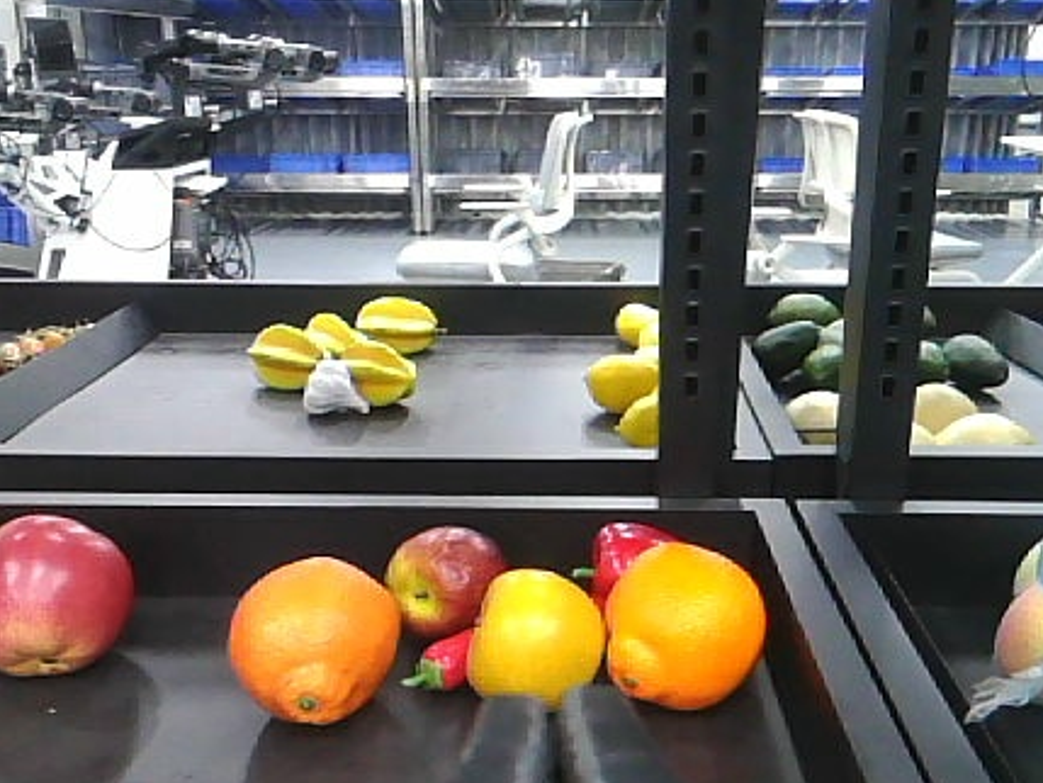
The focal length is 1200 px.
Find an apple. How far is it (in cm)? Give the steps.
Pixel: (49, 584)
Edges: (49, 516), (49, 674)
Size in pixels = 674 - 516 = 158 px
Actual size: about 9.4 cm
Depth = focal length * actual size / size in pixels = 1200 * 9.4 / 158 = 71.4 cm
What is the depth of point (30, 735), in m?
0.679
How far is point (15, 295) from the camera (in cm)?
161.9
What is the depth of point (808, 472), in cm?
92.0
